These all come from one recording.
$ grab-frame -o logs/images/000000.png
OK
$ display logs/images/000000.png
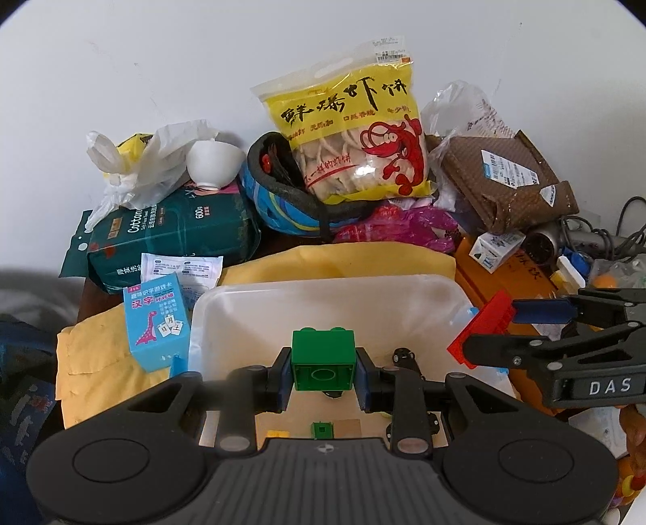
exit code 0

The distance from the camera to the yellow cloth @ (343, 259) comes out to 44.7 centimeters.
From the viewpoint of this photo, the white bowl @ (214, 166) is 42.5 centimeters away.
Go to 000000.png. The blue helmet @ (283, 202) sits 43.7 centimeters from the camera.
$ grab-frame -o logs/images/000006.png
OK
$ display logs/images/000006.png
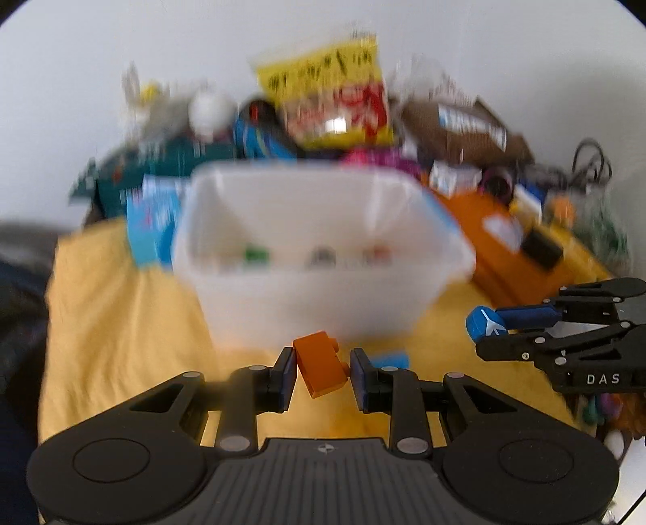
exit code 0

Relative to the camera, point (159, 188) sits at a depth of 44.1 centimeters.
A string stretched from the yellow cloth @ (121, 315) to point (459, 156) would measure 58.1 centimeters.
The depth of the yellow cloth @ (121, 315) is 31.0 centimeters.
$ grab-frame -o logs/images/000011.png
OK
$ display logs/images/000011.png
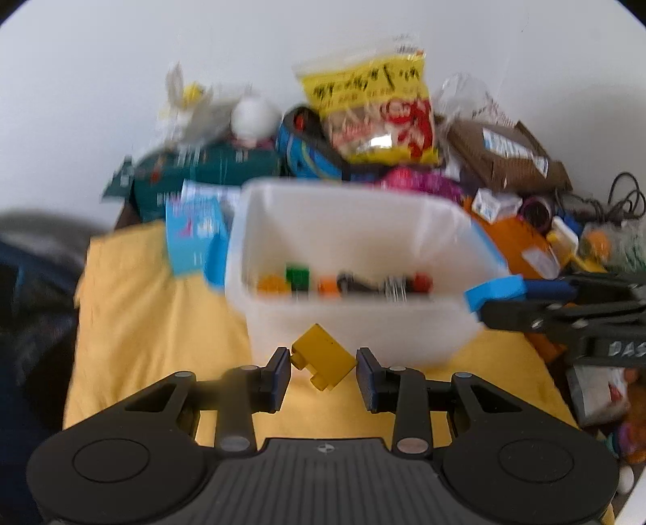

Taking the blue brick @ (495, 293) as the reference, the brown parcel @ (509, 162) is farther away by 25.8 centimeters.
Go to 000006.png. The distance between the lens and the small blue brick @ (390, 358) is 31.4 centimeters.
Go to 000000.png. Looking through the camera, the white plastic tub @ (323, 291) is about 29.5 centimeters away.
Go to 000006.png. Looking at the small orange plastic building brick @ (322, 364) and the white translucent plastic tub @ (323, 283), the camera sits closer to the small orange plastic building brick.
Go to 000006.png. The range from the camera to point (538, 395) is 31.3 centimeters.
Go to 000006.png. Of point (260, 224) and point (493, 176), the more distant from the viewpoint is point (493, 176).
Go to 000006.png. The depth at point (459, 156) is 46.3 centimeters.
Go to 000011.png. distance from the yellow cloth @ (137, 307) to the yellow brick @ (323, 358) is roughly 28.5 centimeters
